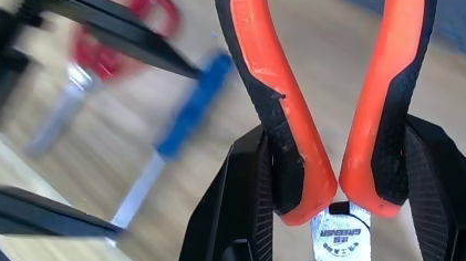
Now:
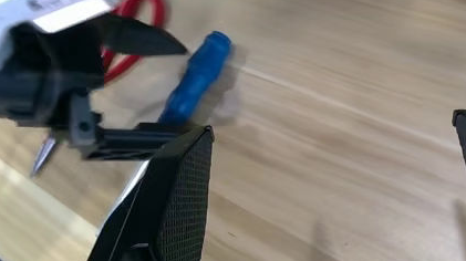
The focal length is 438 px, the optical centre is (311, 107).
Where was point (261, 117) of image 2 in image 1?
hidden
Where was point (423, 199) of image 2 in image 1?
[400, 246]
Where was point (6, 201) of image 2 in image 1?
[3, 178]
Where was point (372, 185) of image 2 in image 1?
hidden
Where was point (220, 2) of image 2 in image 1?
hidden
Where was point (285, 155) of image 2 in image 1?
hidden
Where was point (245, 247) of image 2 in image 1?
out of view
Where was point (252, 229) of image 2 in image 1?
hidden
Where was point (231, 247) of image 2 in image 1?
out of view
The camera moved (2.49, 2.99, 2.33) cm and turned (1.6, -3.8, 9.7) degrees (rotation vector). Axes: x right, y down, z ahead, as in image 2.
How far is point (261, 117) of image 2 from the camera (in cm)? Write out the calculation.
In image 1: hidden, so can't triangulate
Estimated depth ≈ 28.1 cm
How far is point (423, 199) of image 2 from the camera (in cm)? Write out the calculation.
In image 1: (400, 246)
Lens distortion: small
With the camera's turn undone = (400, 246) rotated by (-1.6, 3.8, -9.7) degrees = (455, 242)
Disparity in y = 242 − 199 = 43 px
Pixels from centre = 242 − 107 = 135 px
Depth = (focal length × move down − pixels from centre × move ahead) ÷ disparity = (438 × 2.99 − 135 × 2.33) ÷ 43 = (1309.62 − 314.55) ÷ 43 = 995.07 ÷ 43 = 23.1 cm
